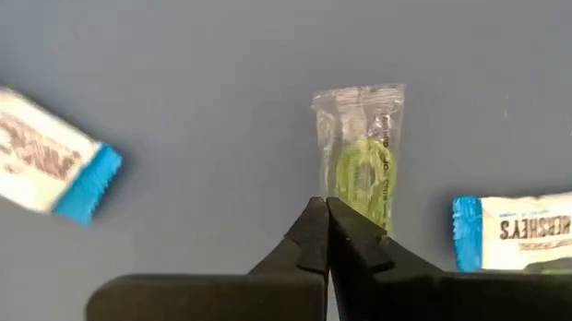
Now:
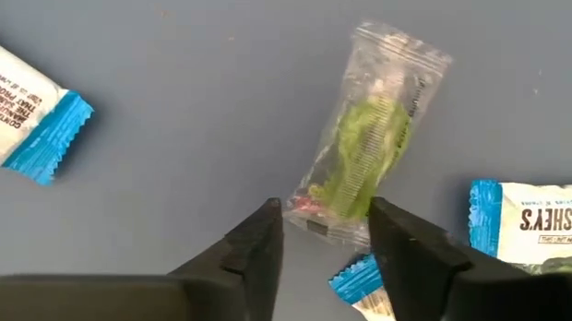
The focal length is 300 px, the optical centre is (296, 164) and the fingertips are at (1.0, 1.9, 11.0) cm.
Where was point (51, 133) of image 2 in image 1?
[89, 182]
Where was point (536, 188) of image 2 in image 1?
[512, 201]
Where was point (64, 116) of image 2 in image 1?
[98, 167]
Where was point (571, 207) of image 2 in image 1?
[544, 216]
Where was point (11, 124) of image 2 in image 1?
[58, 179]
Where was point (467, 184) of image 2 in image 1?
[450, 201]
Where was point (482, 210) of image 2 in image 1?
[466, 224]
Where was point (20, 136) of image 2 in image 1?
[65, 186]
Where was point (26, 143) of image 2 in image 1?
[70, 192]
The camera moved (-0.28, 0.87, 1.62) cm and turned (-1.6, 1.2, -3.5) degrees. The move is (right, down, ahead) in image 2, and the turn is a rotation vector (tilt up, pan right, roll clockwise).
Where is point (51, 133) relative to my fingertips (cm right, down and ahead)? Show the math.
Same point in image 1: (89, 182)
Lens distortion: small
With the camera's turn undone = (89, 182) rotated by (1.6, -1.2, 3.5) degrees = (79, 161)
Shift in x = 79 - 51 = 28 px
Pixels from centre = 79 - 296 = -217 px
Depth = (focal length × move right - pixels from centre × move ahead) / shift = (300 × (-0.28) - (-217) × 1.62) / 28 = (-84 - (-351.54)) / 28 = 267.54 / 28 = 9.6 cm
Right of the camera ≈ -8.0 cm
Down from the camera ≈ -1.0 cm
Offset = (right, down, depth) - fingertips = (-8.0, -1.0, 9.6) - (1.0, 1.9, 11.0) = (-9.0, -2.9, -1.4) cm
If I closed now, would that point be between the fingertips? no
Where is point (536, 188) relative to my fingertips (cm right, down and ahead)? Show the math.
Same point in image 1: (512, 201)
Lens distortion: small
With the camera's turn undone = (512, 201) rotated by (1.6, -1.2, 3.5) degrees = (500, 205)
Shift in x = 500 - 536 = -36 px
Pixels from centre = 500 - 296 = 204 px
Depth = (focal length × move right - pixels from centre × move ahead) / shift = (300 × (-0.28) - 204 × 1.62) / (-36) = (-84 - 330.48) / (-36) = -414.48 / (-36) = 11.5 cm
Right of the camera = (x - centre x) × depth / focal length = (536 - 296) × 11.5 / 300 = 9.2 cm
Down from the camera = (y - centre y) × depth / focal length = (188 - 164) × 11.5 / 300 = 0.9 cm
Offset = (right, down, depth) - fingertips = (9.2, 0.9, 11.5) - (1.0, 1.9, 11.0) = (8.2, -1.0, 0.5) cm
If I closed now, would that point be between the fingertips? no
